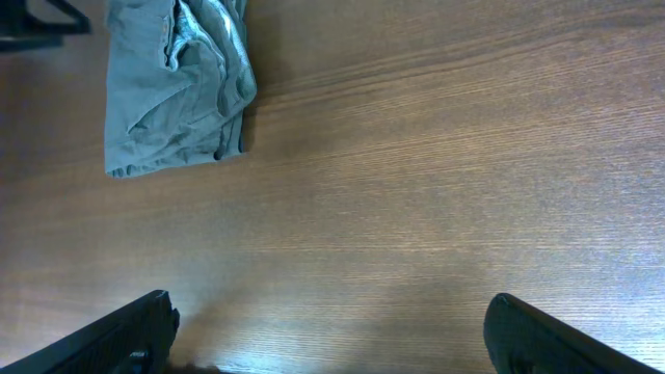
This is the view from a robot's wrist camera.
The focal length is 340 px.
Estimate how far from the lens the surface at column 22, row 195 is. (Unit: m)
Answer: Approx. 0.649 meters
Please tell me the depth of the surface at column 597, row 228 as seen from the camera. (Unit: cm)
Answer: Approx. 27.9 centimeters
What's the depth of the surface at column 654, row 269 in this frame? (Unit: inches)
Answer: Approx. 10.3 inches
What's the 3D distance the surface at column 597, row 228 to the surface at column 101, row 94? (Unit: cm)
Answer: Approx. 72.2 centimeters
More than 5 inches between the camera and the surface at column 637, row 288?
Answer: Yes
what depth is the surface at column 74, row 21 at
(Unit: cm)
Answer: Approx. 33.0 centimeters
